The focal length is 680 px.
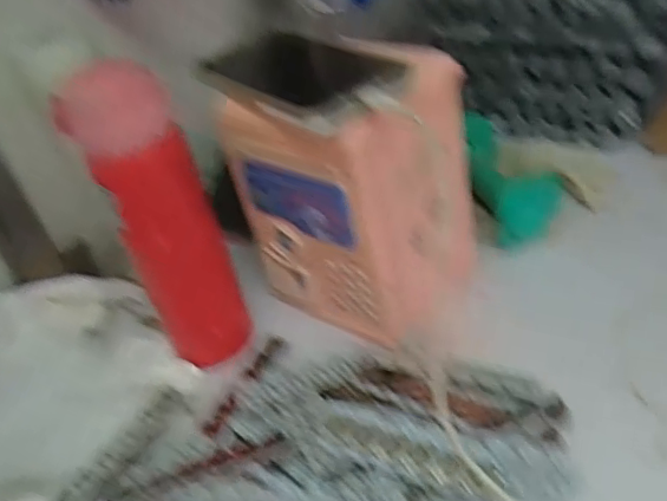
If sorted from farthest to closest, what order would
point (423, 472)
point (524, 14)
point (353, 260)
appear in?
point (524, 14)
point (353, 260)
point (423, 472)

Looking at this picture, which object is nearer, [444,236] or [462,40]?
[444,236]

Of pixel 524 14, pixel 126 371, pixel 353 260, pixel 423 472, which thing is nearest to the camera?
pixel 423 472

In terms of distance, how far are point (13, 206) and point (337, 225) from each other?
0.916ft

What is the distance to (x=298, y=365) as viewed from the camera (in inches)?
20.18

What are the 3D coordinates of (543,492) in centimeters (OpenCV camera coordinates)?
(11.8, 13.6, 37.9)

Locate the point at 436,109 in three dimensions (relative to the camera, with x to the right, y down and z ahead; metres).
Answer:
(0.070, -0.096, 0.464)

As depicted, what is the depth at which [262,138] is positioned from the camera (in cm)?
45.3

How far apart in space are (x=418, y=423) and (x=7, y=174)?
0.374m

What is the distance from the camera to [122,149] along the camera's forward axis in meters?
0.435

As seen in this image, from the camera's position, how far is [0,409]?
20.15 inches

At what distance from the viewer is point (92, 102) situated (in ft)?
1.402

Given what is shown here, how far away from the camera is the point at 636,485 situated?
0.380 m

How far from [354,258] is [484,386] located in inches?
4.79

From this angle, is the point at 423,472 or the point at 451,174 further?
the point at 451,174

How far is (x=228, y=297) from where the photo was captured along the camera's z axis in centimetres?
52.7

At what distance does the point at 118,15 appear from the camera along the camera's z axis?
63.6cm

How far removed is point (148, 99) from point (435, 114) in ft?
0.620

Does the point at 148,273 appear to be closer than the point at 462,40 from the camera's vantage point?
Yes

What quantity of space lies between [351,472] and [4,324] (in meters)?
0.316

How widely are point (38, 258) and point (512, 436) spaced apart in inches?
16.13

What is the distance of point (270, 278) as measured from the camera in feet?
1.865

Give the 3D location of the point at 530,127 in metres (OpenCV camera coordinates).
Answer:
(0.206, -0.129, 0.707)
